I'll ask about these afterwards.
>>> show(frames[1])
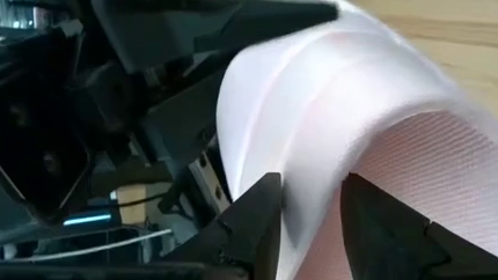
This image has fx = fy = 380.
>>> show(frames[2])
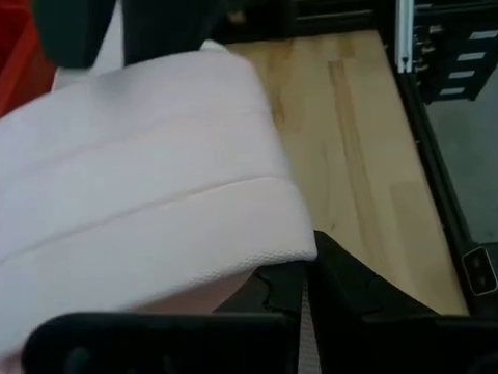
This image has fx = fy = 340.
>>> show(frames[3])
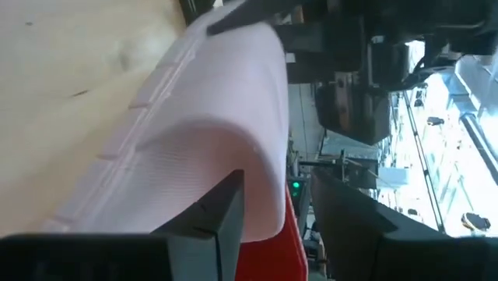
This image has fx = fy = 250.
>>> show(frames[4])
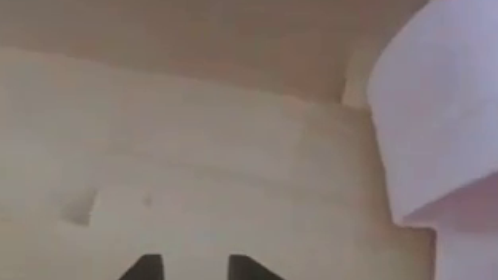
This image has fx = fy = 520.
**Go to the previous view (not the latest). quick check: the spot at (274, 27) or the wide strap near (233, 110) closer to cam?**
the wide strap near (233, 110)

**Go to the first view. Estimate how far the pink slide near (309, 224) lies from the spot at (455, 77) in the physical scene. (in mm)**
roughly 386 mm

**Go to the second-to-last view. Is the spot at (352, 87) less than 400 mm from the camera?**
yes

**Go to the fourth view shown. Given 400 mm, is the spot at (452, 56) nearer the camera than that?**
yes

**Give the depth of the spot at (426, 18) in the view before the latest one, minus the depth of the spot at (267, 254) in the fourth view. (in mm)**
-125 mm

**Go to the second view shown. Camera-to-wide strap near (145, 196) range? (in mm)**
roughly 89 mm

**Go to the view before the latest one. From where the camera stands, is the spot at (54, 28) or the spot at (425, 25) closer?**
the spot at (425, 25)

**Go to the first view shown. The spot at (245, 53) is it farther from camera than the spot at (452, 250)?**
yes

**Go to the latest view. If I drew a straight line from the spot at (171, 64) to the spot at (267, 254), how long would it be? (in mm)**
roughly 120 mm

